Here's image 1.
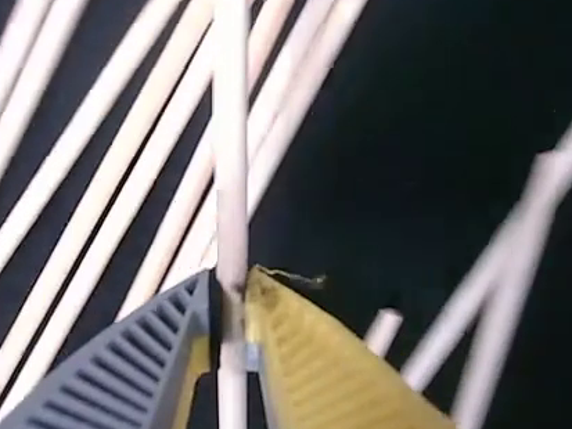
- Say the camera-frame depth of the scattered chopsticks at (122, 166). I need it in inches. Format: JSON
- {"value_in": 5.9}
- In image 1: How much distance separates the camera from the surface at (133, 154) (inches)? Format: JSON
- {"value_in": 5.8}
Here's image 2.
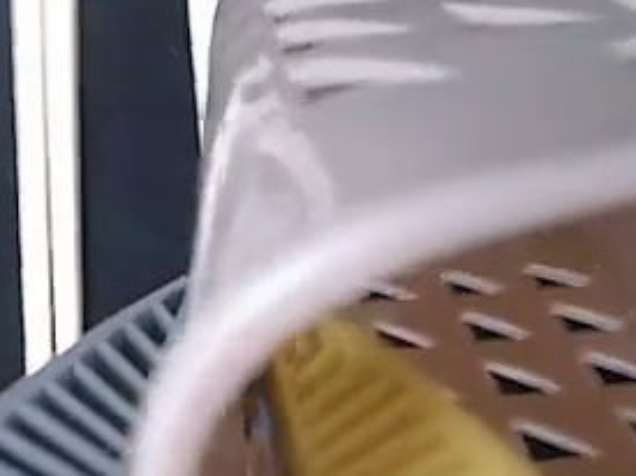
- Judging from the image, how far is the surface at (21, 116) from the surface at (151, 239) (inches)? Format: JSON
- {"value_in": 1.5}
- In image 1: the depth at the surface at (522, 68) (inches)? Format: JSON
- {"value_in": 5.7}
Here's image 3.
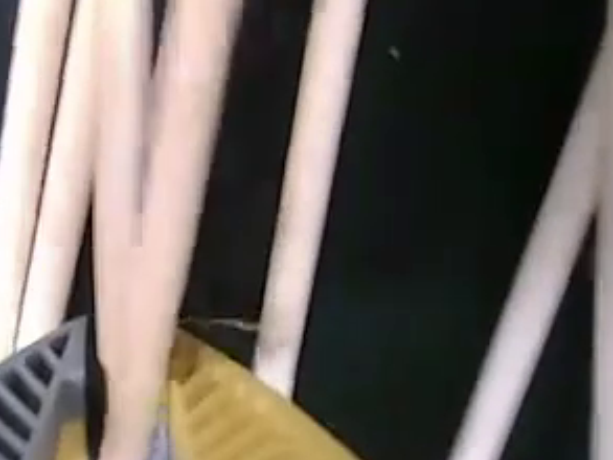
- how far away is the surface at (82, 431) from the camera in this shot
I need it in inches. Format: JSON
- {"value_in": 4.5}
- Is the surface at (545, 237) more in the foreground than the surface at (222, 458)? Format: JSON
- {"value": false}
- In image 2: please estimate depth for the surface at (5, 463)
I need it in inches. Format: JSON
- {"value_in": 3.8}
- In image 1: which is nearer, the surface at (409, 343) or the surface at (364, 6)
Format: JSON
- {"value": "surface at (364, 6)"}
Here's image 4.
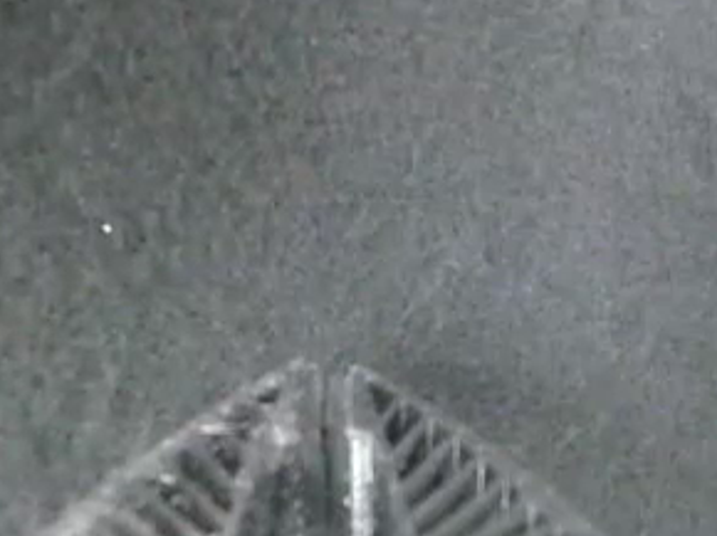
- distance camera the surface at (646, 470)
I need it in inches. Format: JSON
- {"value_in": 5.9}
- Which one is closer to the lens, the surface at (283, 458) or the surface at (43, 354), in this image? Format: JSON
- {"value": "surface at (283, 458)"}
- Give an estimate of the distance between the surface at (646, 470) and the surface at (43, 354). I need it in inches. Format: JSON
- {"value_in": 3.1}
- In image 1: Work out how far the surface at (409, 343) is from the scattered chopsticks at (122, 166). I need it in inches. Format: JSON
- {"value_in": 3.5}
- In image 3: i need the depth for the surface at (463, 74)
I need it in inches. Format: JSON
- {"value_in": 4.5}
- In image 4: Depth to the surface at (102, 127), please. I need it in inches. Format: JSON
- {"value_in": 5.5}
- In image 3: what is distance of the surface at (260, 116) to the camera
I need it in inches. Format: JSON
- {"value_in": 4.5}
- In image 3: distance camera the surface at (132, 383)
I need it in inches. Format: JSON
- {"value_in": 4.6}
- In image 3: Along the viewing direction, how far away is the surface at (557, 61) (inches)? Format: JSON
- {"value_in": 4.5}
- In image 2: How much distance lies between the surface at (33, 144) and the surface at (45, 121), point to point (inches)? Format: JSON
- {"value_in": 0.2}
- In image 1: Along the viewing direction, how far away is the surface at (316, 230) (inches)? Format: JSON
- {"value_in": 6.2}
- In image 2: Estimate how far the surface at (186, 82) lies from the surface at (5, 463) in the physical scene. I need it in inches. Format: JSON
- {"value_in": 5.1}
